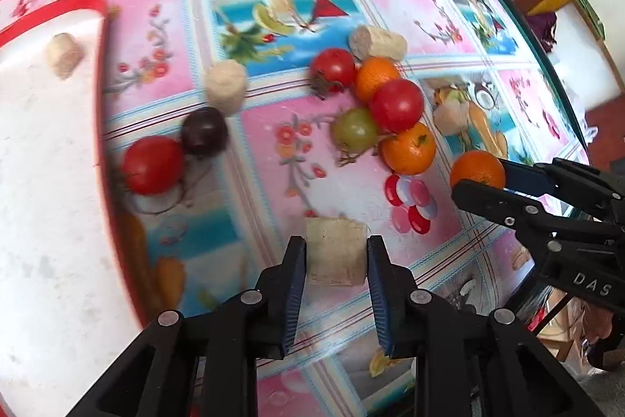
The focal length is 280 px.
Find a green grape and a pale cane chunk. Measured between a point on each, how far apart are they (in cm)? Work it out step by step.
Green grape: pixel (356, 129), depth ≈ 15.9 cm
Pale cane chunk: pixel (335, 257), depth ≈ 12.6 cm
Difference across the image ≈ 6.5 cm
Depth difference = 15.9 − 12.6 = 3.3 cm
Total distance = √(difference across the image² + depth difference²) = √(6.5² + 3.3²) = 7.3 cm
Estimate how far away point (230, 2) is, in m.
0.176
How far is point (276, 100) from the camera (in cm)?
16.9
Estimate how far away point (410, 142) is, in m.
0.161
